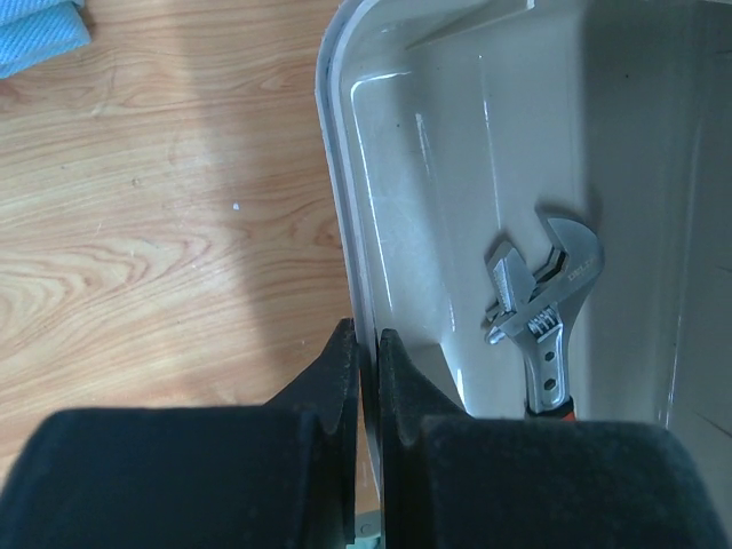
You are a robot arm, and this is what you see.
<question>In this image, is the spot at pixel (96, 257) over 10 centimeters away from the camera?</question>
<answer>Yes.</answer>
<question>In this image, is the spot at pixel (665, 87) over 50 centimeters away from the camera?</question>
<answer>No.</answer>
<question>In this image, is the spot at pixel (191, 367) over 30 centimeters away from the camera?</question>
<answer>No.</answer>
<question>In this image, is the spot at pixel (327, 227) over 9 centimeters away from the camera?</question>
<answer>Yes.</answer>
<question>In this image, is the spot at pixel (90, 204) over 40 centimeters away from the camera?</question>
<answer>No.</answer>
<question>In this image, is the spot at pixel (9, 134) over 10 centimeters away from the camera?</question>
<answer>Yes.</answer>
